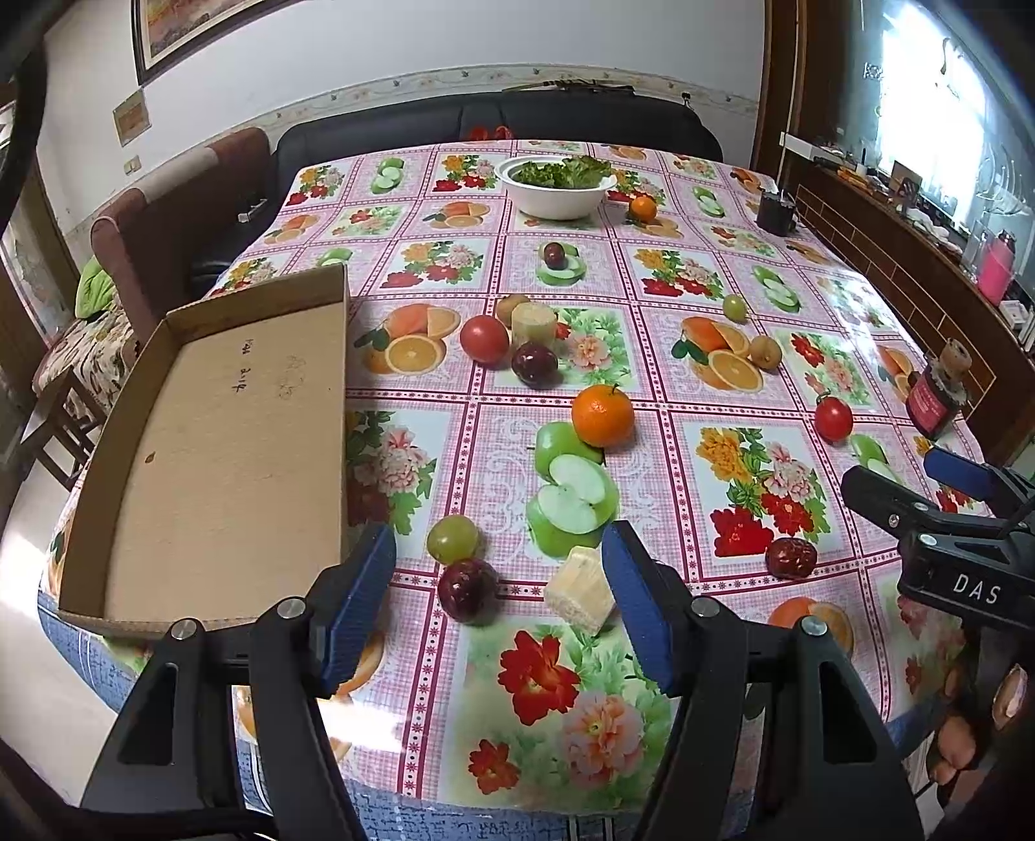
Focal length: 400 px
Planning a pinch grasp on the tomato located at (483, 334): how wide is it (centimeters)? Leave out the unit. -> 3.5
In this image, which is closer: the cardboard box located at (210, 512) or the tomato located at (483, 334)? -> cardboard box
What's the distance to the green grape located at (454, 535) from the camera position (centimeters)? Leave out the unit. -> 17.8
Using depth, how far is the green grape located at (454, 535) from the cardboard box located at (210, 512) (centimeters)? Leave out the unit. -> 15.7
